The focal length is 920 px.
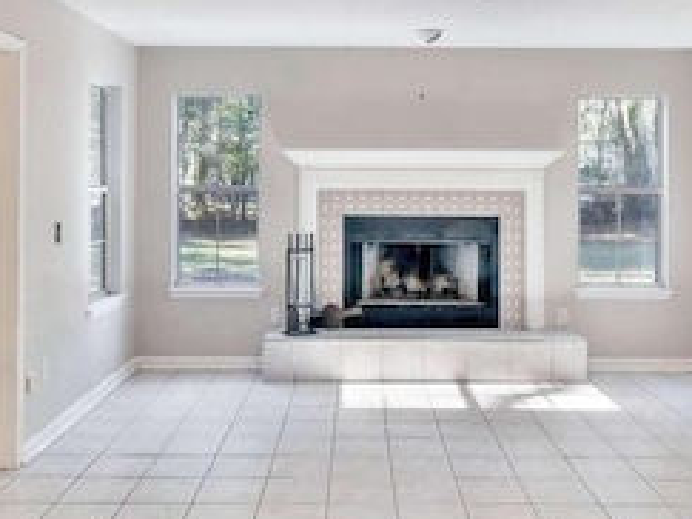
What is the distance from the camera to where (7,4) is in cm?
428

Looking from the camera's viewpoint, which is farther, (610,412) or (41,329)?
(610,412)

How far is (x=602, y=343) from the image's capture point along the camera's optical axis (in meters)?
7.15

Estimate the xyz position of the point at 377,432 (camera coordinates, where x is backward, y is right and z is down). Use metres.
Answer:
(-5.38, 0.17, 0.95)

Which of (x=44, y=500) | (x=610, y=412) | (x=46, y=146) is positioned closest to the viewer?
(x=44, y=500)

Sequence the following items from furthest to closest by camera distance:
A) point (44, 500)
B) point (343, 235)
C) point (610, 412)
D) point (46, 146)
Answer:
point (343, 235) > point (610, 412) > point (46, 146) > point (44, 500)

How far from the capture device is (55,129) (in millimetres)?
5103

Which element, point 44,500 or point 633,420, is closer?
point 44,500

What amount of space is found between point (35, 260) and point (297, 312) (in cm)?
247

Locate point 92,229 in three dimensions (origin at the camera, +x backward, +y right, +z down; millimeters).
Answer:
(-6254, -1735, -217)

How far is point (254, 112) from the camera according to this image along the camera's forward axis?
22.8 ft

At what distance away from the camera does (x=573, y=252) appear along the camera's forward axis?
281 inches

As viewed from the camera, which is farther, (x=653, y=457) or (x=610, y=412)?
(x=610, y=412)

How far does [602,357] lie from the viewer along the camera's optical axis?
7154mm

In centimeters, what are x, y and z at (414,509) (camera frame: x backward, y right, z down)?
(-415, 29, 105)

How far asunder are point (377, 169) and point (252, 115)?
3.43 feet

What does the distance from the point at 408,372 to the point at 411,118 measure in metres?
1.84

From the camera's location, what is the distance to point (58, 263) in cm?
524

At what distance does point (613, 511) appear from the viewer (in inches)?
164

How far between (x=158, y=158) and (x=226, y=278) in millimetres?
1060

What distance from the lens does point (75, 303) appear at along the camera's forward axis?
5.56 metres

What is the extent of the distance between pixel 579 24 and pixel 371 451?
293 centimetres

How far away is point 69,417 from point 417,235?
2.95 m
